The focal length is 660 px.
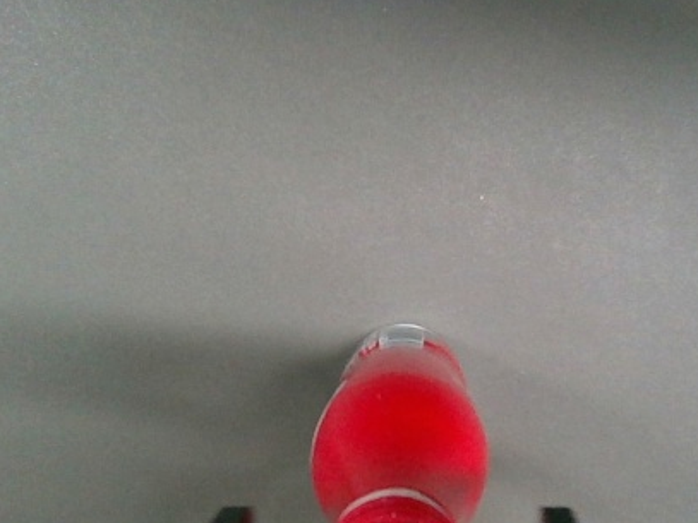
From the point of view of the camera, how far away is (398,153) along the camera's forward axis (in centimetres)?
28.6

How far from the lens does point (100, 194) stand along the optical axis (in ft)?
0.968

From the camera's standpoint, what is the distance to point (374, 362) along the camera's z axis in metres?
0.213

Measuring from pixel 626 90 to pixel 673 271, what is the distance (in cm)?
8.2

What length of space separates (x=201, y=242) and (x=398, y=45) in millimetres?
118

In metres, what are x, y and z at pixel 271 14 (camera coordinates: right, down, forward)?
(-0.031, -0.103, 0.288)

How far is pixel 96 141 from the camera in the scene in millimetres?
294

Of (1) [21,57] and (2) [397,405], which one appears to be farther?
(1) [21,57]

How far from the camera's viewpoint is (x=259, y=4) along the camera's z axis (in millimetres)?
288

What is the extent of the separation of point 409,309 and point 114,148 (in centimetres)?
14.2

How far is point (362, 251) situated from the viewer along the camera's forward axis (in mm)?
288

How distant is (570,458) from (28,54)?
0.949 feet

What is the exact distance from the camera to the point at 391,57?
0.285 metres

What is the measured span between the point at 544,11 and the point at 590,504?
0.720 feet

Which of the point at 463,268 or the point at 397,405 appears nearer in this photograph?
the point at 397,405

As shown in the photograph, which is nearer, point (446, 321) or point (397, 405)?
point (397, 405)

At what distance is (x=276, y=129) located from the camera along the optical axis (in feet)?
0.948

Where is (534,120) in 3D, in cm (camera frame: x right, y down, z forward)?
(8.0, -6.1, 28.2)

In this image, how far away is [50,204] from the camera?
0.973 feet

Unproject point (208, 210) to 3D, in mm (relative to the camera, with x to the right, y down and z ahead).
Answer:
(-59, -21, 292)

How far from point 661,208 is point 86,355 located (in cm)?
25.8
